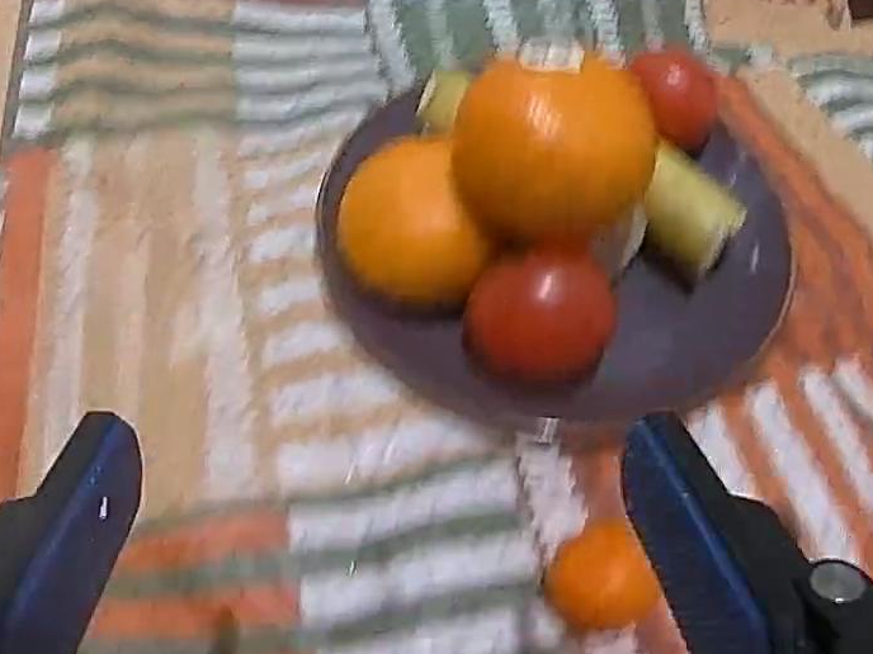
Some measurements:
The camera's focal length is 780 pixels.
To crop the tomato near 541,313 out of the photo while keeping the large orange near 555,137, which edge should you trim from: top or bottom?
Bottom
In photo terms, if a rope tied to the dark plate near 682,342 is pulled rightwards, does the dark plate near 682,342 move away from the centre or toward the centre?
Away from the centre
